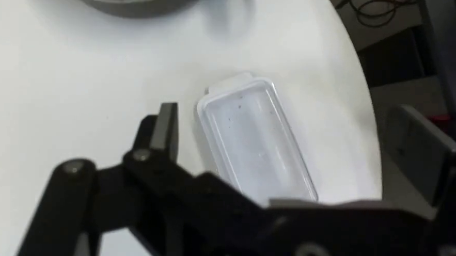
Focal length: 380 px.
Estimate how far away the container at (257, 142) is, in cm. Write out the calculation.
True size ≈ 11.9 cm
Edges: (205, 167), (292, 131)
Size in the image = sqrt((292 - 205)^2 + (167 - 131)^2) = 94 px
Depth = focal length * true size / size in the image = 380 * 11.9 / 94 = 48.1 cm
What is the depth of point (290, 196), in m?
0.466
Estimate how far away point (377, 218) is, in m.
0.093
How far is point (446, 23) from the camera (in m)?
0.399
